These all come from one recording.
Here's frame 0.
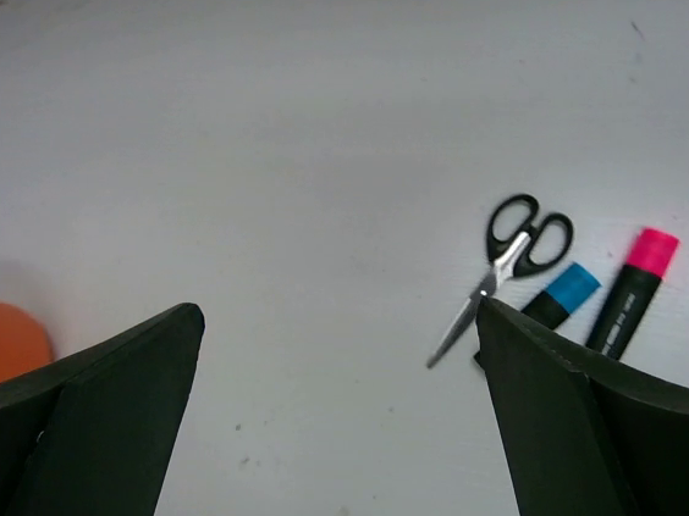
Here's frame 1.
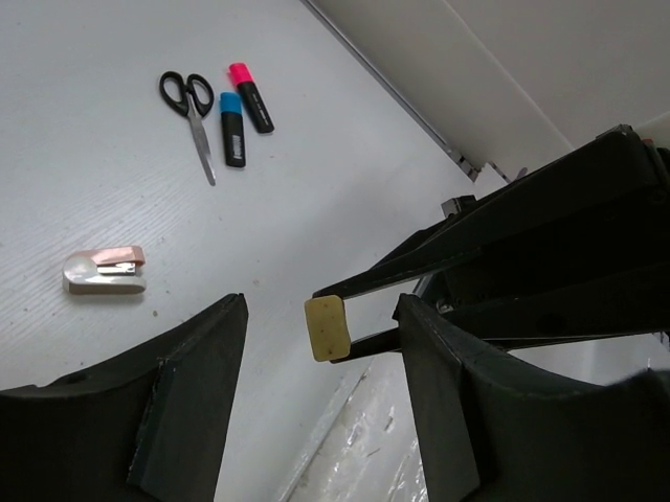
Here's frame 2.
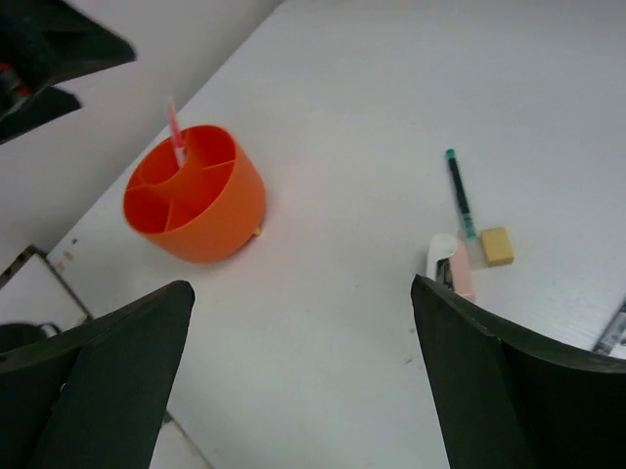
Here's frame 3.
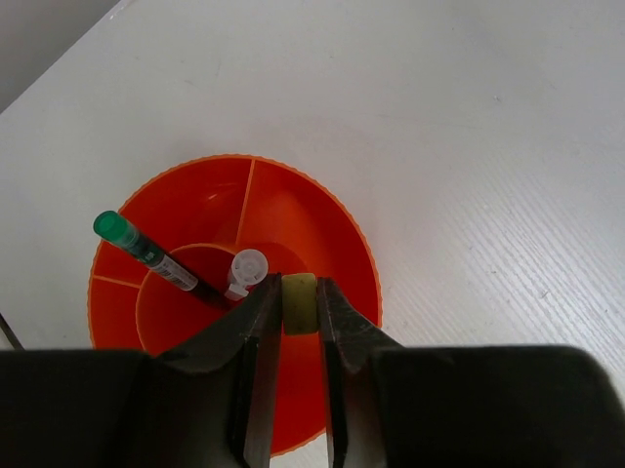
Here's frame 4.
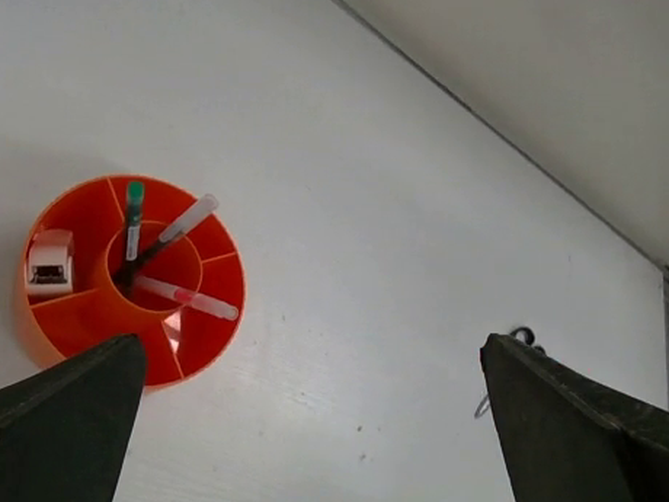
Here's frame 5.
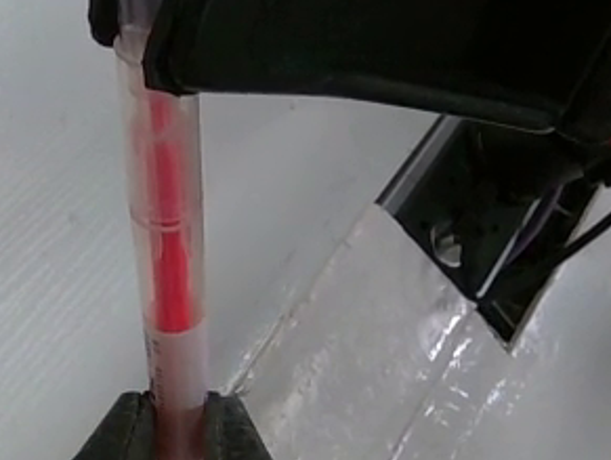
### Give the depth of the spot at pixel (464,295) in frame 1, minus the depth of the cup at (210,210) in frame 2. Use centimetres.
-22.7 centimeters.

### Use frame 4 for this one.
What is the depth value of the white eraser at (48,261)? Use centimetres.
34.9 centimeters.

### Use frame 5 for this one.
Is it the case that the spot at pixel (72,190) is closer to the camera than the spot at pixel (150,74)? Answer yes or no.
No.

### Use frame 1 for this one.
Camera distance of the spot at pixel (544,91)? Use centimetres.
67.6 centimeters.

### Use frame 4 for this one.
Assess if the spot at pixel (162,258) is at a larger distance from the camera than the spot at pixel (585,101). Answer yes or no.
No.

